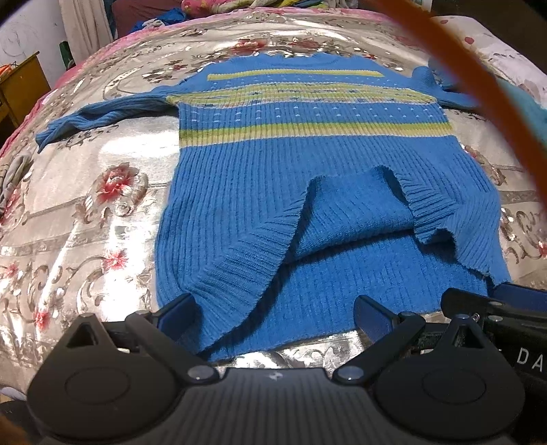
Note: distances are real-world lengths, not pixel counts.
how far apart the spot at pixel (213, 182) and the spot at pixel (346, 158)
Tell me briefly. Somewhere around 12.1 cm.
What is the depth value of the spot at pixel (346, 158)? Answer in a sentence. The depth is 22.1 cm.
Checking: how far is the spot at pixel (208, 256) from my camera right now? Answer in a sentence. It's about 17.4 cm away.
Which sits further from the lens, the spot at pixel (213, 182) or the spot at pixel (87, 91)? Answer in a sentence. The spot at pixel (87, 91) is the farther one.
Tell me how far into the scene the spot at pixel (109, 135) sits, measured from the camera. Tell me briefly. Roughly 25.6 cm from the viewpoint.
